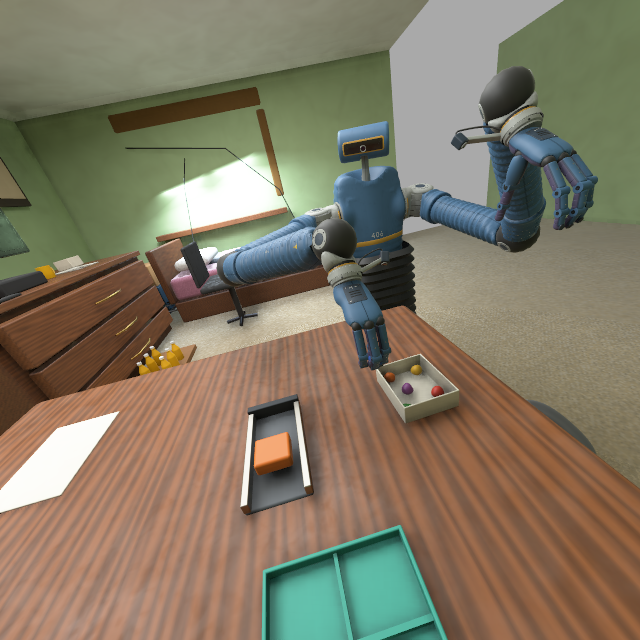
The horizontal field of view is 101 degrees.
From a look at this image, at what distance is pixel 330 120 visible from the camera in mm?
3887

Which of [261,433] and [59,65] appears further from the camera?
[59,65]

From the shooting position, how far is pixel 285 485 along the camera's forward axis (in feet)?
1.386

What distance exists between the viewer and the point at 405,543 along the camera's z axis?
0.314m

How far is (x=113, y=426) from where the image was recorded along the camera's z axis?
2.119ft

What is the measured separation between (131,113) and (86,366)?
3596 millimetres

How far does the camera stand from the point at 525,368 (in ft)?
5.142

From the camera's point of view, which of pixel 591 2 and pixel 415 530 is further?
pixel 591 2

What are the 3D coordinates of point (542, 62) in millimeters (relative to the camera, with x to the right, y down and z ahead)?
(3255, -3767, 3817)

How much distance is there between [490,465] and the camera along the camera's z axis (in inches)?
15.38

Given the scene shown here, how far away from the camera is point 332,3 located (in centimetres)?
247.3

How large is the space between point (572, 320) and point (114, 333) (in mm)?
3522

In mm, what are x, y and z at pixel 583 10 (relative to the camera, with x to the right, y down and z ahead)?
(3276, -3848, 3244)

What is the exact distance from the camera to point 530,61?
396.7cm

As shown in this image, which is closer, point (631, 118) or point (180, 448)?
point (180, 448)

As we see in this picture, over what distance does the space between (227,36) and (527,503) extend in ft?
13.105

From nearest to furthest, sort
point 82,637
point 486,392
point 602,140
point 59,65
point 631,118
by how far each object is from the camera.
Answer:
point 82,637, point 486,392, point 59,65, point 631,118, point 602,140

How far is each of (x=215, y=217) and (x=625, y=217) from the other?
5663 millimetres

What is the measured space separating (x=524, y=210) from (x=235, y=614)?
973 mm

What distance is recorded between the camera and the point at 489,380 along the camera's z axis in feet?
1.754

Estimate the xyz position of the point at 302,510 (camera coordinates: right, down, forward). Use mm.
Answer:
(-26, 283, 388)

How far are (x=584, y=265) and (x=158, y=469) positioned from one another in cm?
369.1

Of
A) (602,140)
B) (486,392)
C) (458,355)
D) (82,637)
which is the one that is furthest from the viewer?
(602,140)
